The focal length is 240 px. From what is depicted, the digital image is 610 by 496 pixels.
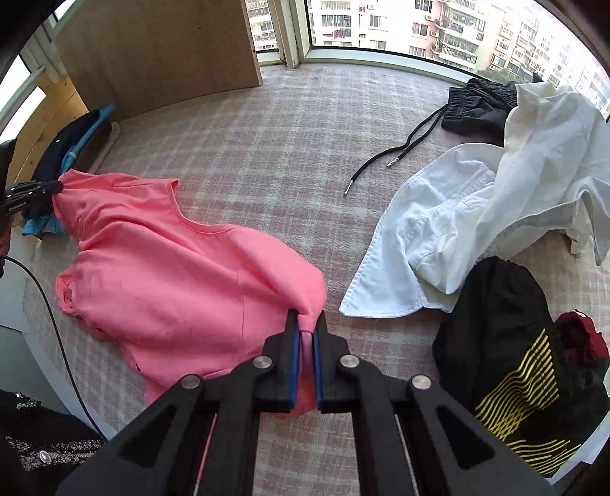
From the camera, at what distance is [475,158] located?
21.2 cm

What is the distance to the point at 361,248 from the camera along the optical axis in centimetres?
21.8

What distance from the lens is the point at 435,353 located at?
169 mm

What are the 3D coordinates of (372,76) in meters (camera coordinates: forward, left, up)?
(0.322, -0.120, 0.321)

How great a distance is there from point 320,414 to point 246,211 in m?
0.215

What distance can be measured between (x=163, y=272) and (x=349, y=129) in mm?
273

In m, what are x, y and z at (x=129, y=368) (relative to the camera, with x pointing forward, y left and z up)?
(0.201, 0.217, -0.140)

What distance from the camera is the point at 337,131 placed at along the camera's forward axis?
274 mm

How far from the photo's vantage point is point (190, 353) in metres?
0.166

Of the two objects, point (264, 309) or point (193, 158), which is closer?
point (264, 309)

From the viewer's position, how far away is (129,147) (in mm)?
346

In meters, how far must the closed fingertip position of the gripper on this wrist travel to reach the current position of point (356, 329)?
0.082

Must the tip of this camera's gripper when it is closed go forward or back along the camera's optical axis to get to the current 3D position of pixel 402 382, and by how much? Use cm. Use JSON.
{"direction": "back", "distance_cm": 6.0}

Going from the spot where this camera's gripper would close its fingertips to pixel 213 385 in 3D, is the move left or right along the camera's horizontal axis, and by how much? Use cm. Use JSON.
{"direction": "left", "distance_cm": 3.4}

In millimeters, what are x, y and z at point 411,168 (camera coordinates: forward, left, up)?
(243, -123, 101)

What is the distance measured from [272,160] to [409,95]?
0.852 feet

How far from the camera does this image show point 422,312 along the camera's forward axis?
18.9 centimetres

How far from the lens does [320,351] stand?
88 mm

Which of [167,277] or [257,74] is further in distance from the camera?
[257,74]

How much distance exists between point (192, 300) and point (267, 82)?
394 millimetres

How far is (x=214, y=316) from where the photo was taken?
16.3cm

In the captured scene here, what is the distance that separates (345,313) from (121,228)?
9.45 inches

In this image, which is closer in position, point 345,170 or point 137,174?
point 345,170

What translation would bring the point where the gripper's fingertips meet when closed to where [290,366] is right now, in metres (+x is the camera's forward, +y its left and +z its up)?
(-0.049, 0.007, -0.005)

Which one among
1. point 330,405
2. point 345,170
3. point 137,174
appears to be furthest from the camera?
point 137,174

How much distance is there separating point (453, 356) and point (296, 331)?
0.135 meters

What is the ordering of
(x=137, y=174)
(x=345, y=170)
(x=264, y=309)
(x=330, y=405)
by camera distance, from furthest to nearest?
(x=137, y=174), (x=345, y=170), (x=264, y=309), (x=330, y=405)
